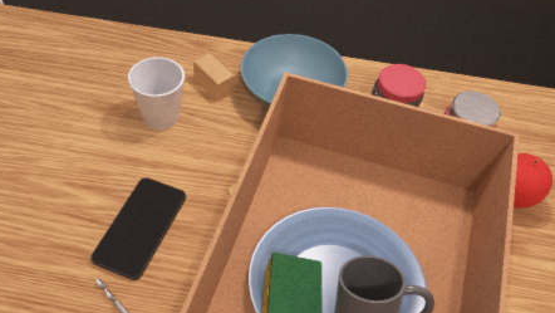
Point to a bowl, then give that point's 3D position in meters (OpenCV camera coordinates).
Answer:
(293, 59), at (0.023, -0.153, 0.906)

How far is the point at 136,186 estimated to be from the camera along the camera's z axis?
2.384 ft

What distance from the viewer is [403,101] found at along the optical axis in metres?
0.759

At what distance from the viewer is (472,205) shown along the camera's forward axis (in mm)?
769

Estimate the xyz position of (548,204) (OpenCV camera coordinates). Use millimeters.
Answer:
(376, 70, 787)

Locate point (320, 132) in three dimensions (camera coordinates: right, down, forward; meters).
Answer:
(0.060, -0.031, 0.786)

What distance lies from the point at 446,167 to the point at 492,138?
0.079 metres

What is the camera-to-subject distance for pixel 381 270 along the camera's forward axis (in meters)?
0.600

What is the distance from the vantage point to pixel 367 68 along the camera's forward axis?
0.933 metres

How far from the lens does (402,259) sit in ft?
2.238

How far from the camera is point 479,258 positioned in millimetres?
663

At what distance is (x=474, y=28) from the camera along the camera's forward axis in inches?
42.66

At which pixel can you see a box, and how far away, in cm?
[214, 77], 83.4 cm

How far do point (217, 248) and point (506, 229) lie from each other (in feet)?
1.031

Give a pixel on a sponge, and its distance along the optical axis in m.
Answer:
(291, 299), 0.591 m
